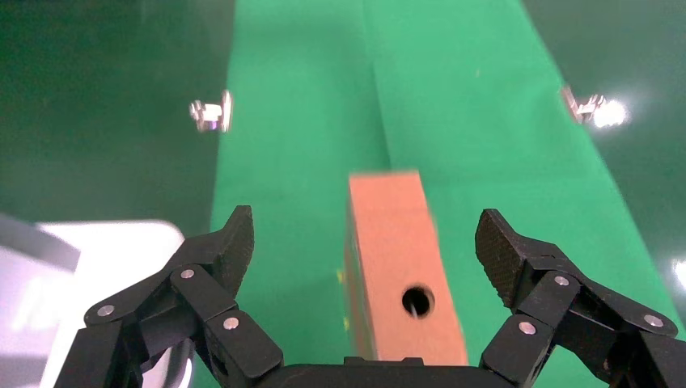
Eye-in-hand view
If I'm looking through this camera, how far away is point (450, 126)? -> Around 54.2 centimeters
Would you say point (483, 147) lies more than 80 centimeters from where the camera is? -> Nope
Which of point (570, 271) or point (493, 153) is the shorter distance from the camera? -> Point (570, 271)
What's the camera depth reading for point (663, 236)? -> Around 44.8 centimeters
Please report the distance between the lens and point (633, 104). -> Around 53.9 centimeters
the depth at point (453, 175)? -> Around 50.5 centimeters
